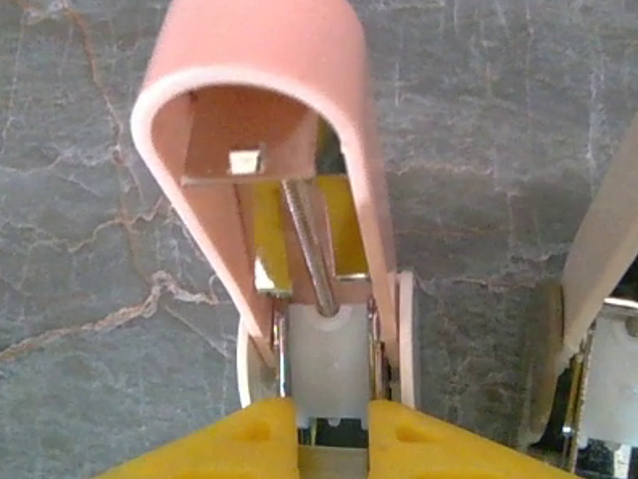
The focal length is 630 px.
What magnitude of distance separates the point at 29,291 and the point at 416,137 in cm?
8.6

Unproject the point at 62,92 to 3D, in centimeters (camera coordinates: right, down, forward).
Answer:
(-5.5, -3.2, 13.5)

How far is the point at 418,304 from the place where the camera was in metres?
0.119

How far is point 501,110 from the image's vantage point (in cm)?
11.8

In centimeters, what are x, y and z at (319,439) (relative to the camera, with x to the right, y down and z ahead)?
(0.0, 3.1, 10.1)

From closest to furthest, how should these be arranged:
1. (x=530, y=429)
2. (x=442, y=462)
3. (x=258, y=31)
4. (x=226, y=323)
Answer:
(x=258, y=31) < (x=442, y=462) < (x=530, y=429) < (x=226, y=323)

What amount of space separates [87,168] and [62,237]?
0.61 inches

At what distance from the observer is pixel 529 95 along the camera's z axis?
0.384 ft

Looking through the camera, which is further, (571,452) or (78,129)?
(78,129)

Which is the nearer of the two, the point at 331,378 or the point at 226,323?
the point at 331,378

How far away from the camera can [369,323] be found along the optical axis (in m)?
0.095

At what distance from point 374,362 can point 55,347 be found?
7.2 cm

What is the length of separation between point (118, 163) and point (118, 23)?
31 mm

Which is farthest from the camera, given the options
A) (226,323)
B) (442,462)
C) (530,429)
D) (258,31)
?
(226,323)

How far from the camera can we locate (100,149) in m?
0.133

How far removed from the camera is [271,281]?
0.282 feet

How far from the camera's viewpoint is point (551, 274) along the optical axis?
4.52 inches

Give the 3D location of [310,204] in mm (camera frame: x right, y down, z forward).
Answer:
(-1, -4, 72)

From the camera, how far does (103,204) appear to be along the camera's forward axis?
5.19 inches

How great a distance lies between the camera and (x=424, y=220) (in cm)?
12.0

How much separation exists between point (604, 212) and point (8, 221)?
11.7 centimetres

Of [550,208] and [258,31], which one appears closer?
[258,31]
